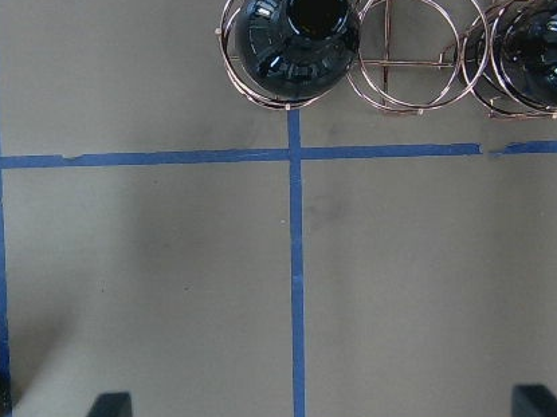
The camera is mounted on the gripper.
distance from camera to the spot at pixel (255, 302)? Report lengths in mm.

Approx. 525 millimeters

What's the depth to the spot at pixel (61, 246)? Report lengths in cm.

Approx. 51 centimeters

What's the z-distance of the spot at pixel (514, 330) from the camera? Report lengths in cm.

Approx. 53 centimeters

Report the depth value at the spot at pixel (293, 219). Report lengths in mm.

Approx. 518 millimeters

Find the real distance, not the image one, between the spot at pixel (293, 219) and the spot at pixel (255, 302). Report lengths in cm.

Approx. 8 centimeters

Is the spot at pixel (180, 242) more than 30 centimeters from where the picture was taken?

Yes

